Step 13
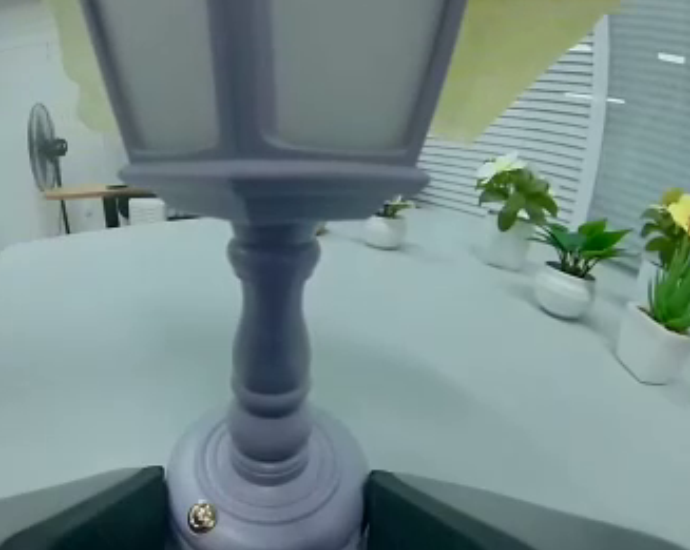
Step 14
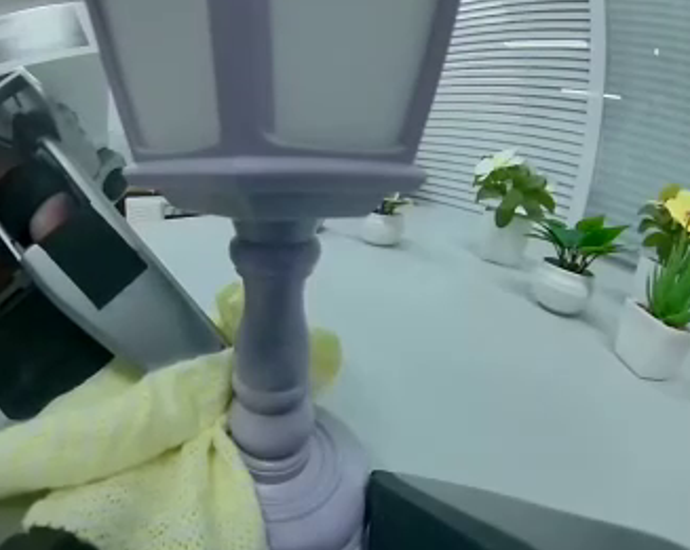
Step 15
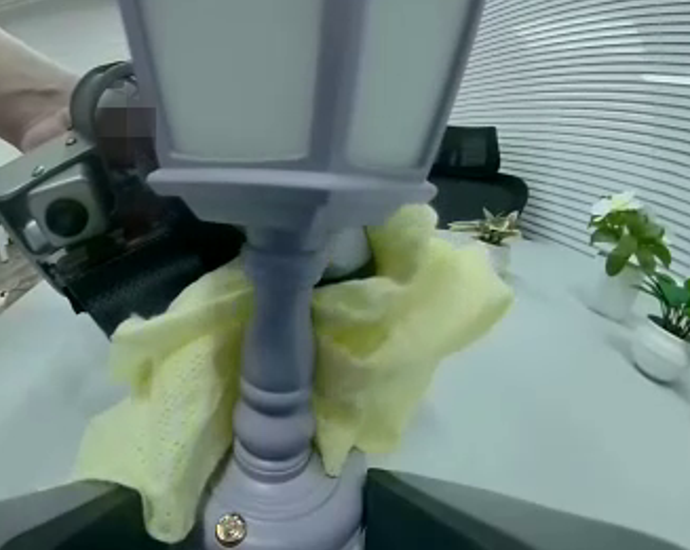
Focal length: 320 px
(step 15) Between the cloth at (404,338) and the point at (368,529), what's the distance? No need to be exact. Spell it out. six centimetres
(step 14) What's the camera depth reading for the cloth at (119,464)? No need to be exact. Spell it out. six centimetres
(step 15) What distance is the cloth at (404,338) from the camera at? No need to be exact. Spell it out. nine centimetres
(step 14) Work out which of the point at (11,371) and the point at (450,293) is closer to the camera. the point at (11,371)
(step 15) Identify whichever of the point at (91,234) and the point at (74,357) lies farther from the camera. the point at (74,357)
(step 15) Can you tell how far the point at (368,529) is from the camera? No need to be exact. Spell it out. eight centimetres
